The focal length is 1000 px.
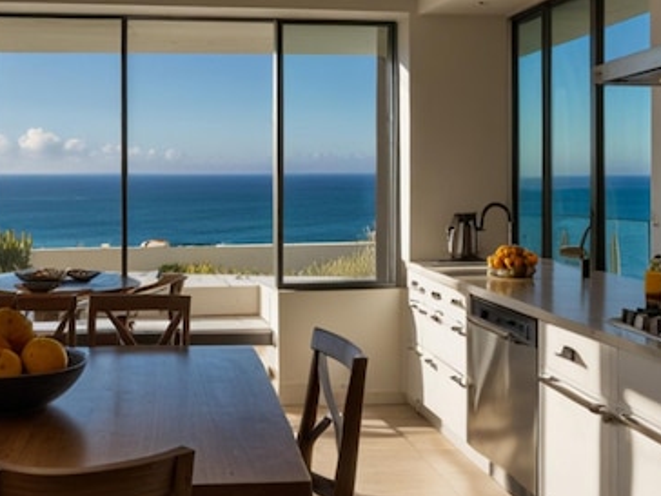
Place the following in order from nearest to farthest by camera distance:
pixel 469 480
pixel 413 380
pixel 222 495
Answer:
1. pixel 222 495
2. pixel 469 480
3. pixel 413 380

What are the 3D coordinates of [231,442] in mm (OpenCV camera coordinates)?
(-213, 417, 2135)

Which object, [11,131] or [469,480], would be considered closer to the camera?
[469,480]

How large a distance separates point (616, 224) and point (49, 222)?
351cm

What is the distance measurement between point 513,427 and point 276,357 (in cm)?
235

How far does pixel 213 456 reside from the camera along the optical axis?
2015 mm

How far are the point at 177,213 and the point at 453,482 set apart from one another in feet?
9.31

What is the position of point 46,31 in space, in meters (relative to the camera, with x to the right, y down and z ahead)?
(-1.81, -1.38, 6.28)

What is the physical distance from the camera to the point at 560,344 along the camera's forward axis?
369 cm

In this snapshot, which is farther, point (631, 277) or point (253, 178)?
point (253, 178)

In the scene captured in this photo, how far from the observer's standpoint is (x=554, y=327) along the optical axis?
147 inches

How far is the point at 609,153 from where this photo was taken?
16.9ft

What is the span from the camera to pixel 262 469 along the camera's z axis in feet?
6.31

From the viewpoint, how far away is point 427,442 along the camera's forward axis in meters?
5.43

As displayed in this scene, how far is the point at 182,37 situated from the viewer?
649cm

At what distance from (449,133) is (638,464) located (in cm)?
354

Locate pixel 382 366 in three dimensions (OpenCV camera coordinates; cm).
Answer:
(33, 75, 637)

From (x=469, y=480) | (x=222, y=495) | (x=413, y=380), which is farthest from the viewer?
(x=413, y=380)

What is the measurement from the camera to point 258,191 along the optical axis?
6.71 meters

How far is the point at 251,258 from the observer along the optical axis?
6837mm

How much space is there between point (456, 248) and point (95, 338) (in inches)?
117

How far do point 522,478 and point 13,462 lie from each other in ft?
8.74

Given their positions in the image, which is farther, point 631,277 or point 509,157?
point 509,157
